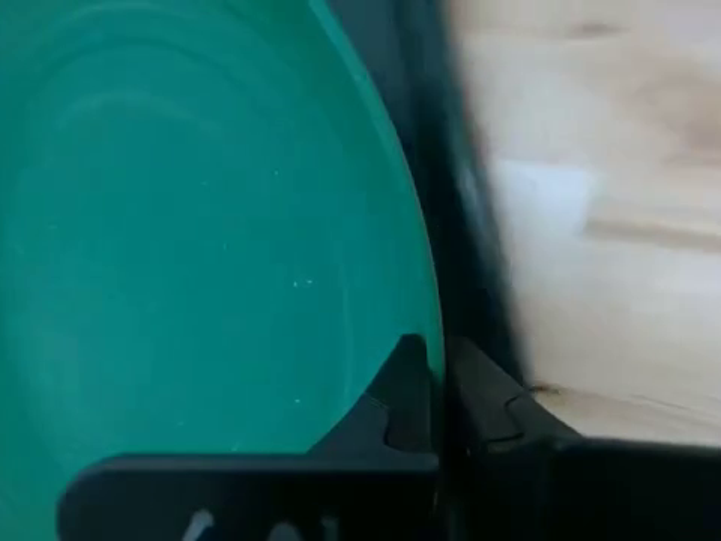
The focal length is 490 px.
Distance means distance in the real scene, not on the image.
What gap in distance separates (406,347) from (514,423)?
0.107 feet

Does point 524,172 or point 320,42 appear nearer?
point 320,42

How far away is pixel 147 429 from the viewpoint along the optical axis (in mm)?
154

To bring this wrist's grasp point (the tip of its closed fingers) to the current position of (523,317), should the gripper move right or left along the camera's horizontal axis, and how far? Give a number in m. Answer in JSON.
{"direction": "right", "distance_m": 0.041}

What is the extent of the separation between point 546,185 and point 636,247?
3.4 centimetres

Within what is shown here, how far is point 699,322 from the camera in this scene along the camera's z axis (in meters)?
0.141

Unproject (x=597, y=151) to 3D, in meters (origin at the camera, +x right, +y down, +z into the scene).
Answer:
(0.076, -0.038, 0.152)

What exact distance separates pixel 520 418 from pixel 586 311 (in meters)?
0.101

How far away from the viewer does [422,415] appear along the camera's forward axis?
6.8cm

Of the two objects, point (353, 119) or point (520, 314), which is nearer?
point (353, 119)

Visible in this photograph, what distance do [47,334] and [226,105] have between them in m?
0.100

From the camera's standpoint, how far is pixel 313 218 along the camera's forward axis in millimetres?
131

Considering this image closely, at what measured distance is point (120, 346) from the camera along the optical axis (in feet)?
0.515

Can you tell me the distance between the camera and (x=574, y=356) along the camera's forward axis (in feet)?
0.506

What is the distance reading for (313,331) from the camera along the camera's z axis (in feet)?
0.444

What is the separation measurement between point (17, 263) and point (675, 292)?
0.213 m

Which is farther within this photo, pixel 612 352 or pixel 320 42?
pixel 612 352

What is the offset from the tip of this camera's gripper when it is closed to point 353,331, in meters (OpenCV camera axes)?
(-0.015, -0.003, 0.021)

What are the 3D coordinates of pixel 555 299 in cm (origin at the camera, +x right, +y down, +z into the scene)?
(6.4, 1.0, 15.7)

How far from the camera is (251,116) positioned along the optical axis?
13.3cm

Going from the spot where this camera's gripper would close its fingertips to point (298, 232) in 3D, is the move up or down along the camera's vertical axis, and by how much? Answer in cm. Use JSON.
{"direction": "up", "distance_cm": 2.9}

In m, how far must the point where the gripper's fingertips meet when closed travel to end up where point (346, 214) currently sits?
0.041

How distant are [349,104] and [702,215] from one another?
0.110m

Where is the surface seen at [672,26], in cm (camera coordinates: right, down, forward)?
(9.5, -7.4, 14.4)

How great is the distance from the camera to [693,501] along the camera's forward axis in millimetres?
33
